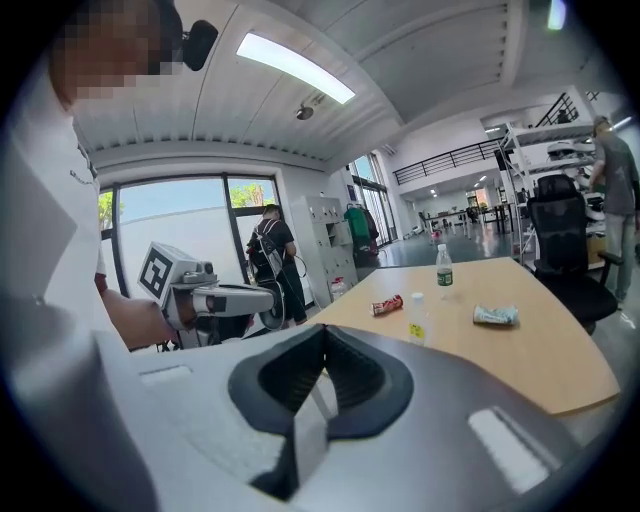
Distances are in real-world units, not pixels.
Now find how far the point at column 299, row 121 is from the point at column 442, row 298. 247 centimeters
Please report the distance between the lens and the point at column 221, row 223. 195 centimeters
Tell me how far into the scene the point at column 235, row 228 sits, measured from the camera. 202 centimeters
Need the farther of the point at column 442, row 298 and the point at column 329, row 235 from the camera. the point at column 329, row 235
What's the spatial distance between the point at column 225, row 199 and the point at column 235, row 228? 48 centimeters
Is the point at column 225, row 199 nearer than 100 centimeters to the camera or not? nope
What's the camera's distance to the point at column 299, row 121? 168 centimeters
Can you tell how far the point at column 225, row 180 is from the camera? 194 centimeters
